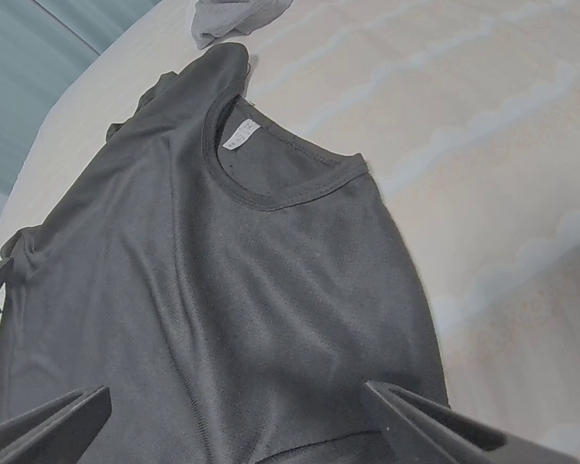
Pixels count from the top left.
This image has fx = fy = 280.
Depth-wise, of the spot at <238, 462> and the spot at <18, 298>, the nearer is the spot at <238, 462>.
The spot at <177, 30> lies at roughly 46.7 centimeters from the camera.
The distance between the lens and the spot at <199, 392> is 13.5 centimeters.
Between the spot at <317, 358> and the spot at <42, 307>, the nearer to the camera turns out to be the spot at <317, 358>.
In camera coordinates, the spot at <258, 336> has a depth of 14.1 centimeters.
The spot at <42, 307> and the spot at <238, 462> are 32.2 centimeters apart.
